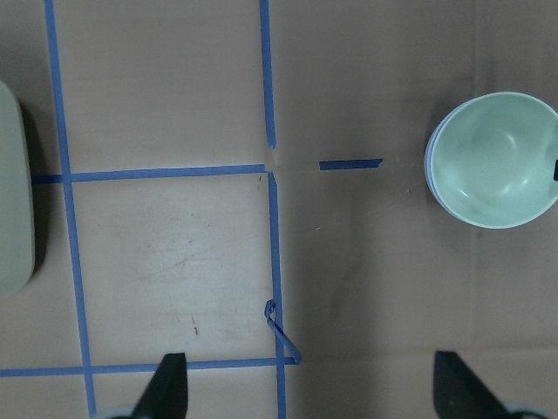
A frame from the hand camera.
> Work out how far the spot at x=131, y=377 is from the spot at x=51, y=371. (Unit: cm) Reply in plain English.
About 9.9 cm.
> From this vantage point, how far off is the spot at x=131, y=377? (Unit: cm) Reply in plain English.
About 50.3 cm.
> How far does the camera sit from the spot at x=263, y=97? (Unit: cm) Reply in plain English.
46.1 cm, roughly.
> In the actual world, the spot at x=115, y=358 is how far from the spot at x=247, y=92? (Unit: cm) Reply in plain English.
I'd say 36.1 cm.
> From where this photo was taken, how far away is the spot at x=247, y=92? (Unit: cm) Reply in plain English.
The depth is 46.1 cm.
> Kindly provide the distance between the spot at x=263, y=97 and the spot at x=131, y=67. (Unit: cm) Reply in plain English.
I get 15.3 cm.
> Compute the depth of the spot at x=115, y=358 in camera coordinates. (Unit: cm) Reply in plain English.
50.0 cm or so.
